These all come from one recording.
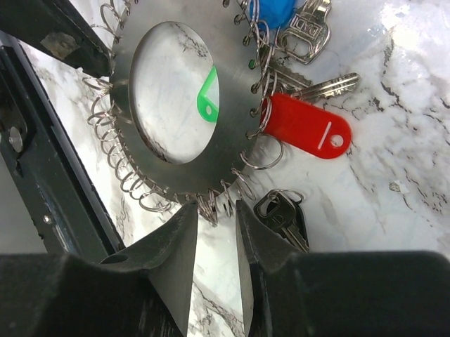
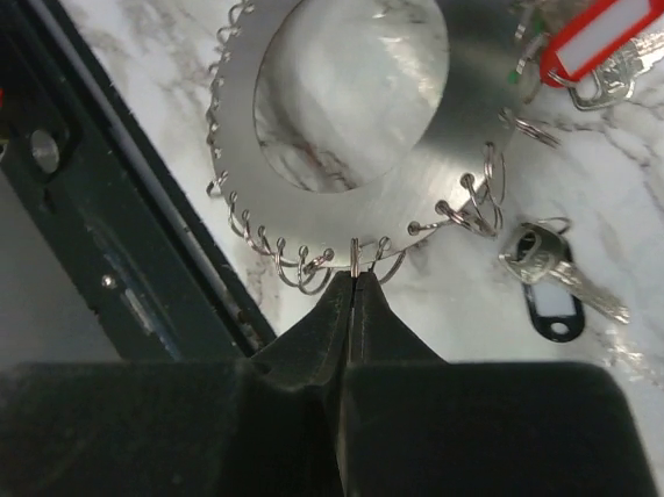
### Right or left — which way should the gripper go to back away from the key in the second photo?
Left.

